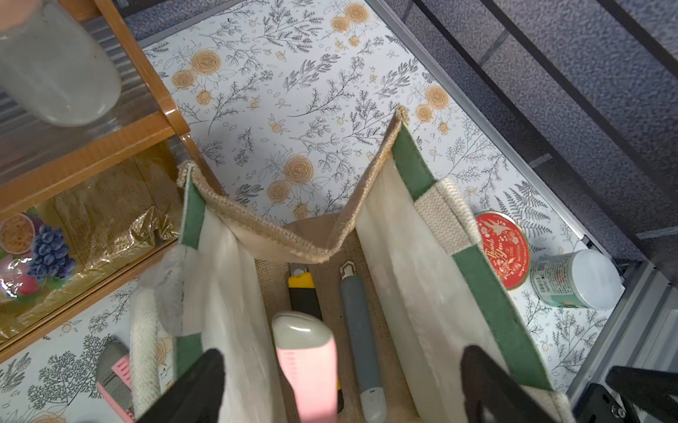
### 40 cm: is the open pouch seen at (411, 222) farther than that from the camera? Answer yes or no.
No.

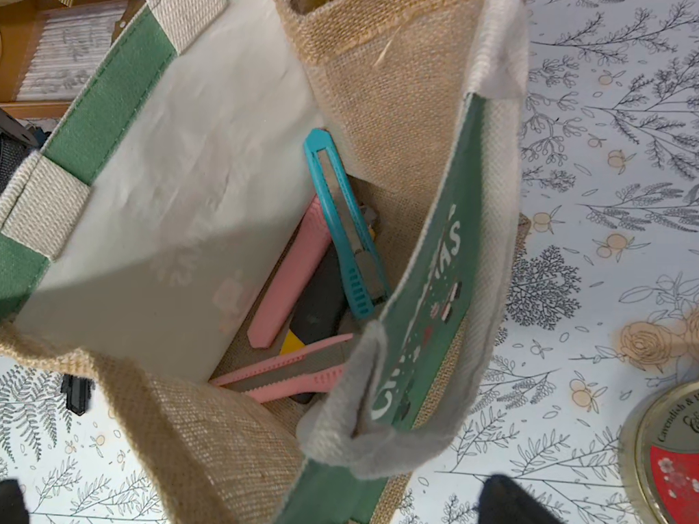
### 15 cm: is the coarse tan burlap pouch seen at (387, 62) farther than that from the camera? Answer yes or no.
Yes.

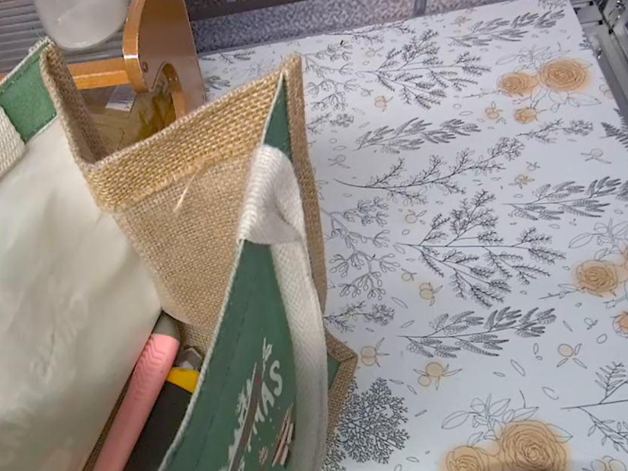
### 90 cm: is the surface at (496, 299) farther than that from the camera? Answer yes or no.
No.

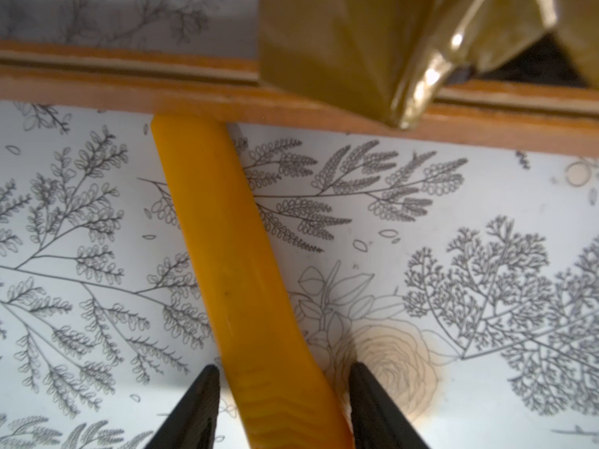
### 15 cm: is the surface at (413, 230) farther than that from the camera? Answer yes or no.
No.

